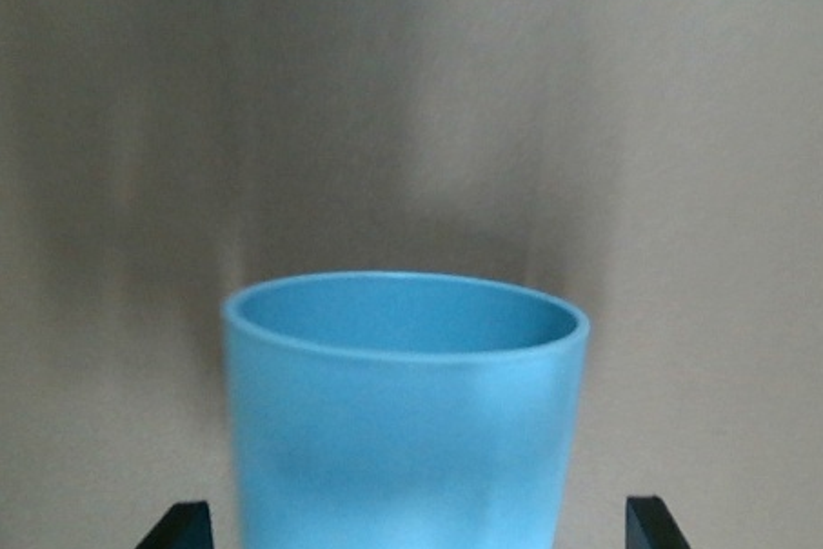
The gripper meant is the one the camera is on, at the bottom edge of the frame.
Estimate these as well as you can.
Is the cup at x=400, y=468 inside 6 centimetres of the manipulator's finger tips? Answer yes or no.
yes
